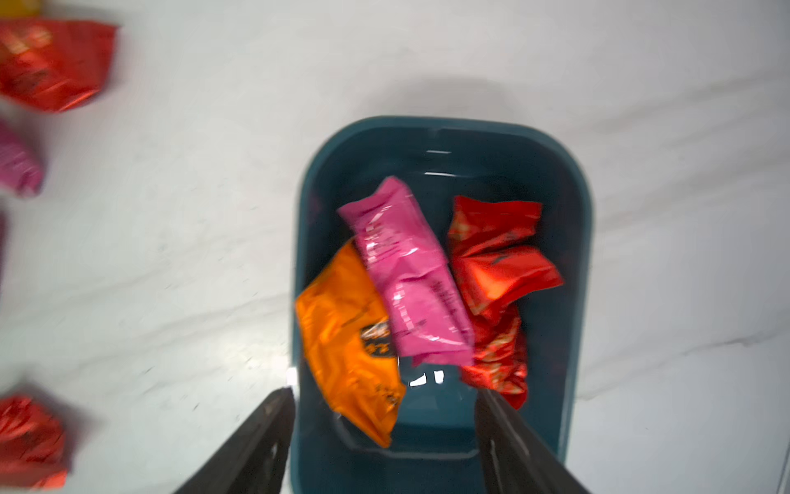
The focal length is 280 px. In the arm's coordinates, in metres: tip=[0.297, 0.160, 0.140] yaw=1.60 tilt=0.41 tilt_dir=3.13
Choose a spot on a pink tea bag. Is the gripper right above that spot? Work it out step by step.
Pink tea bag: at (396, 241)
Spot straight below the gripper: (387, 338)
Gap right in the image: about 0.005 m
Gap up in the image: about 0.051 m
Image right, in the arm's axes = (cos(yaw), sin(yaw)) = (cos(1.60), sin(1.60)) = (-0.029, 1.000)
Image up, in the arm's axes = (-sin(yaw), cos(yaw)) = (-1.000, -0.029)
Move = gap right * image right + gap up * image up = 0.005 * (-0.029, 1.000) + 0.051 * (-1.000, -0.029) = (-0.051, 0.004) m
Target = tip + move = (0.297, 0.160) + (-0.051, 0.004) = (0.246, 0.164) m
Distance to move = sqrt((-0.051)^2 + 0.004^2) = 0.051 m
Lined up (within 0.02 m)? 0.051 >= 0.02, so no
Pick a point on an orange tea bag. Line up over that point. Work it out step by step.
Orange tea bag: at (341, 313)
Spot straight below the gripper: (387, 338)
Gap right in the image: about -0.025 m
Gap up in the image: about 0.015 m
Image right, in the arm's axes = (cos(yaw), sin(yaw)) = (cos(1.60), sin(1.60)) = (-0.029, 1.000)
Image up, in the arm's axes = (-sin(yaw), cos(yaw)) = (-1.000, -0.029)
Move = gap right * image right + gap up * image up = -0.025 * (-0.029, 1.000) + 0.015 * (-1.000, -0.029) = (-0.014, -0.025) m
Target = tip + move = (0.297, 0.160) + (-0.014, -0.025) = (0.283, 0.135) m
Distance to move = sqrt((-0.014)^2 + (-0.025)^2) = 0.029 m
Lined up already (within 0.02 m)? 0.029 >= 0.02, so no
